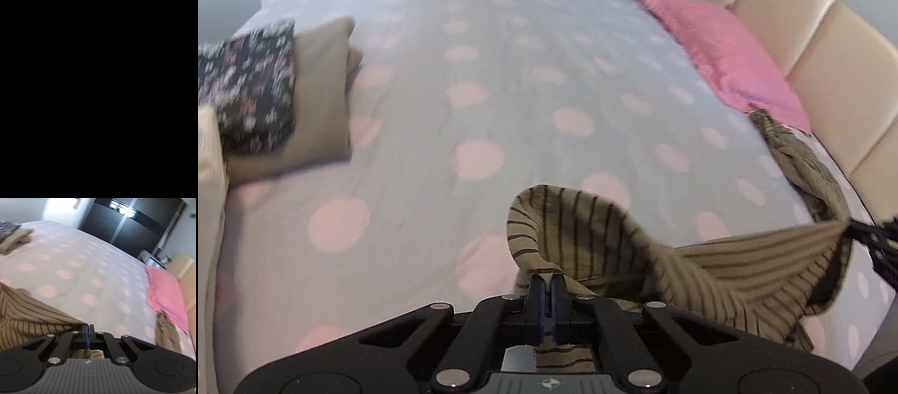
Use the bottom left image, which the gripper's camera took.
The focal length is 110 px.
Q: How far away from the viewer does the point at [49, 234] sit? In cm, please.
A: Depth: 85.5 centimetres.
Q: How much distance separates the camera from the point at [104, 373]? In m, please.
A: The point at [104, 373] sits about 0.046 metres away.
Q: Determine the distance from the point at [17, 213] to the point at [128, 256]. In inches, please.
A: 79.4 inches
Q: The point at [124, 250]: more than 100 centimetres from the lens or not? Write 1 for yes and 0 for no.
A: 1
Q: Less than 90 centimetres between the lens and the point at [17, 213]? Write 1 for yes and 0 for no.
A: 0
